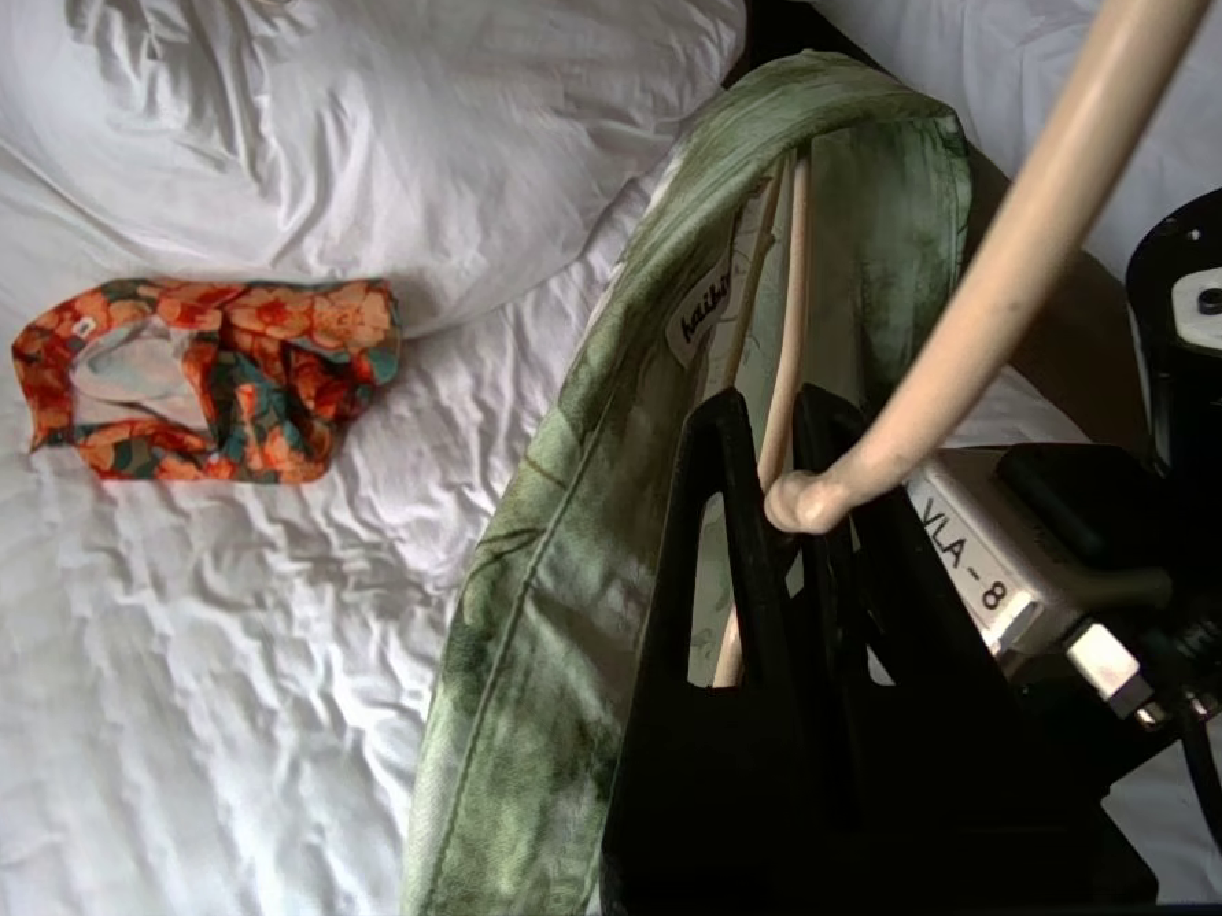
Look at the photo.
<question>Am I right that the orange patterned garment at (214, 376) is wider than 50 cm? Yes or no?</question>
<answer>No</answer>
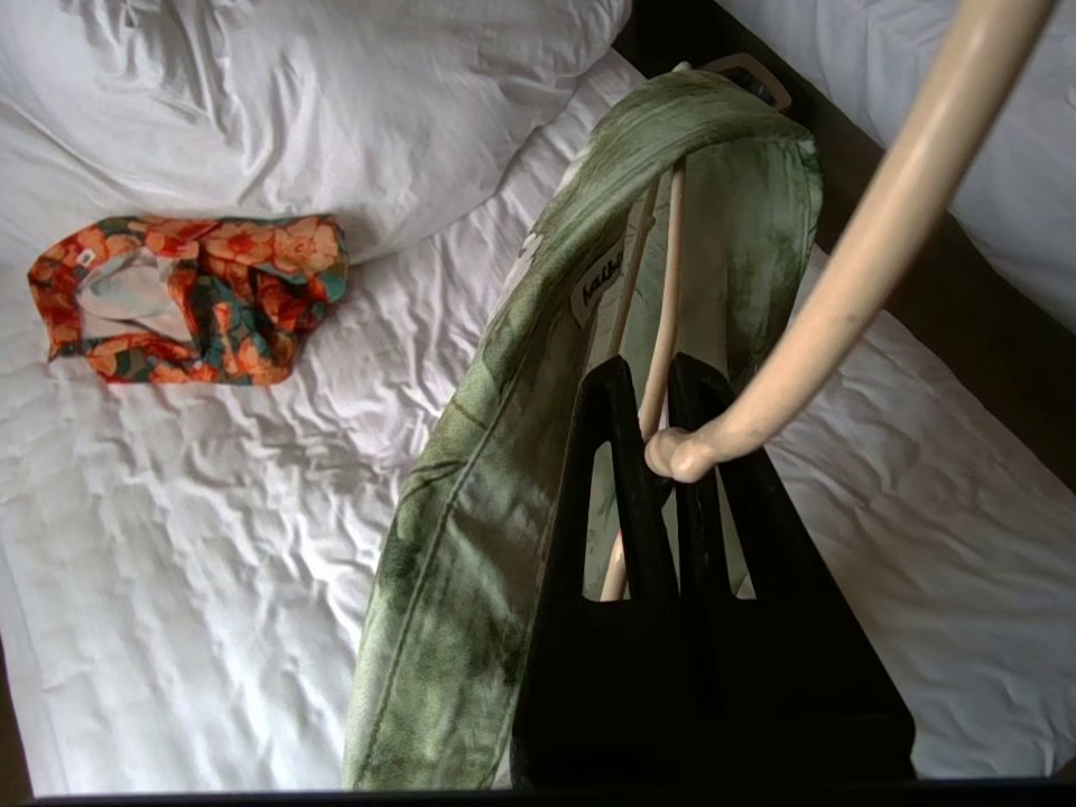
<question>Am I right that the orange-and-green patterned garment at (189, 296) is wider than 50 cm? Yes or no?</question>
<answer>No</answer>
